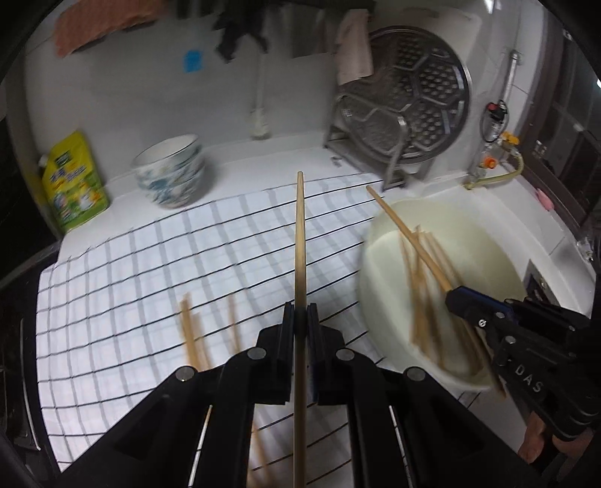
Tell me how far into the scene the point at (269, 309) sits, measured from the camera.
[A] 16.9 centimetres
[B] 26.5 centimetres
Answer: [B] 26.5 centimetres
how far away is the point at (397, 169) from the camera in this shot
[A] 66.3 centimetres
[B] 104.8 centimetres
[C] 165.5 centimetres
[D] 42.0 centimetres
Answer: [D] 42.0 centimetres
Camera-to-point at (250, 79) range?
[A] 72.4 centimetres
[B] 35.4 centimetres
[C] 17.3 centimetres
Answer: [B] 35.4 centimetres
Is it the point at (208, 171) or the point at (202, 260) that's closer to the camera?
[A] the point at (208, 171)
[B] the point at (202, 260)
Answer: [B] the point at (202, 260)
